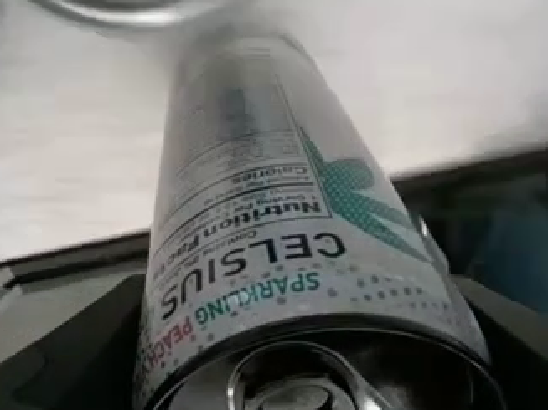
| the spot at pixel (458, 283) distance to camera | 9.7 centimeters |
| distance from the spot at pixel (99, 228) to the spot at pixel (240, 240) | 19.2 centimeters |
| dist the spot at pixel (458, 283) to the spot at pixel (201, 308) | 4.8 centimeters |
| which nearer the spot at pixel (99, 228) vs the spot at pixel (245, 265) | the spot at pixel (245, 265) |
| true distance the spot at pixel (354, 332) to the spot at pixel (180, 109) | 8.9 centimeters |
| distance camera to the spot at pixel (240, 240) | 7.8 centimeters |
| nearer of the spot at pixel (180, 109) and the spot at pixel (201, 308) | the spot at pixel (201, 308) |
| the spot at pixel (354, 332) camera depth | 7.3 centimeters |
